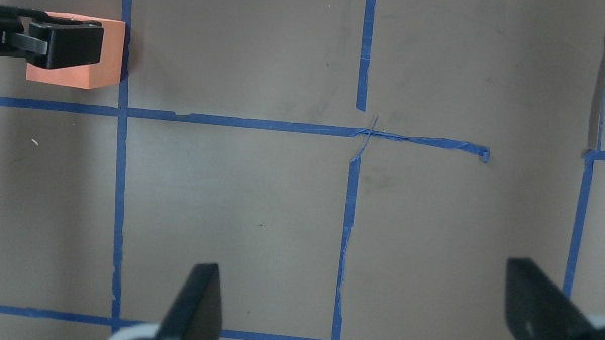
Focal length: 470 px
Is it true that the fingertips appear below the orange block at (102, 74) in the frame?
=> Yes.
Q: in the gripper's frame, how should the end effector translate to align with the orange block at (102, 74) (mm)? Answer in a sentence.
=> The move is 224 millimeters left and 52 millimeters up.
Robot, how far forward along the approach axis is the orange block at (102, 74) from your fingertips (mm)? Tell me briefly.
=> Approx. 292 millimeters.
